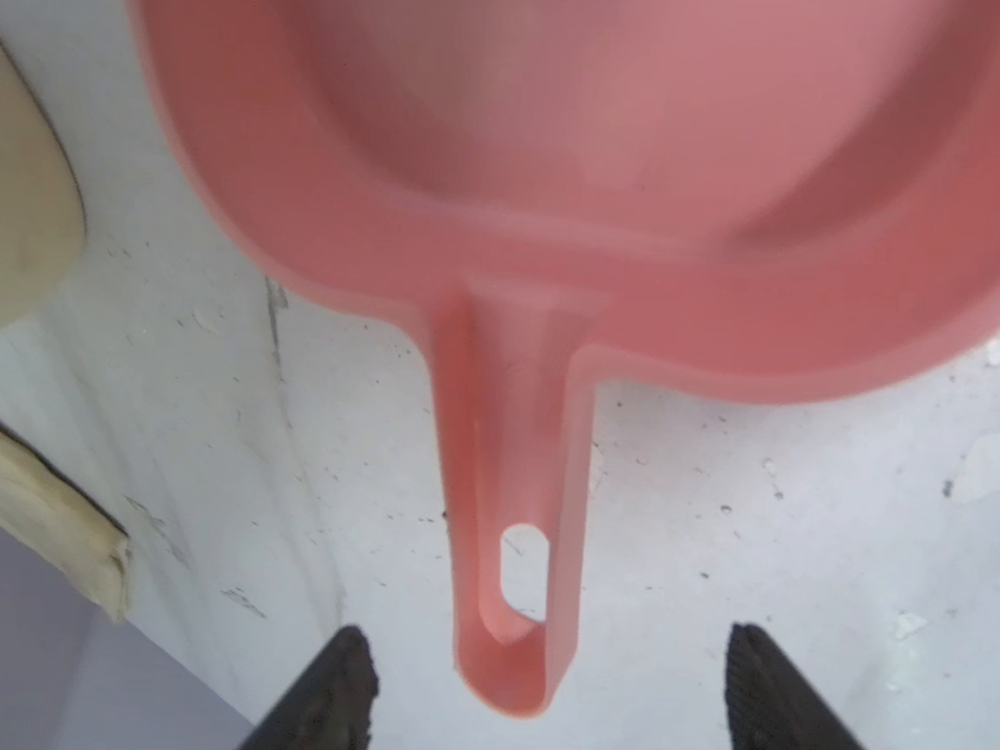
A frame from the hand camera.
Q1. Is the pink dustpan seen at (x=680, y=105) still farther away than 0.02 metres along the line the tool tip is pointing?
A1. yes

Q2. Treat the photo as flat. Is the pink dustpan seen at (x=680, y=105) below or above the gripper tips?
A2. above

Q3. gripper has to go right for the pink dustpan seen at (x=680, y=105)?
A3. yes

